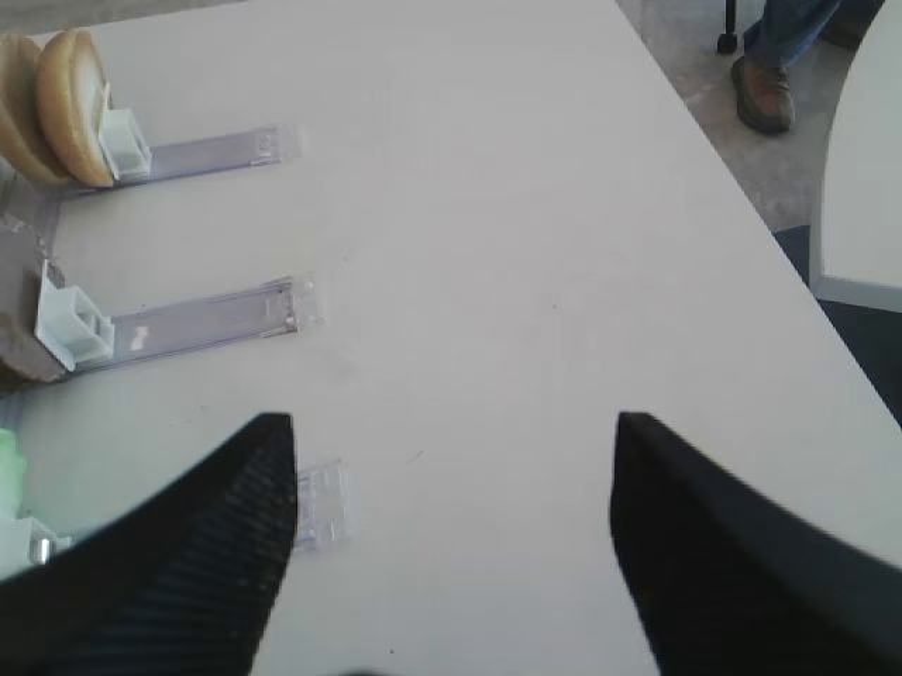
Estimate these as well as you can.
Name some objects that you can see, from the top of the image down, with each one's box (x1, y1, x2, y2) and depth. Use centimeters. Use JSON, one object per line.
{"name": "white table", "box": [21, 0, 902, 676], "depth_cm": 43.4}
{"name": "white table", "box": [810, 0, 902, 311], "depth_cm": 48.9}
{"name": "bread bun", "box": [37, 31, 113, 187], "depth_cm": 40.8}
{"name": "bread bun", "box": [0, 34, 69, 183], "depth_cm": 41.4}
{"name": "brown shoe", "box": [731, 58, 795, 134], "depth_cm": 176.2}
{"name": "white plastic block", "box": [97, 83, 152, 182], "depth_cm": 46.6}
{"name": "dark brown object", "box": [0, 221, 66, 396], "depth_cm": 33.7}
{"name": "white plastic block", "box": [35, 261, 116, 372], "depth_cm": 35.8}
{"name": "clear plastic rail", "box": [75, 277, 319, 375], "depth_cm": 40.4}
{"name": "light green object", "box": [0, 428, 27, 518], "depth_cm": 31.7}

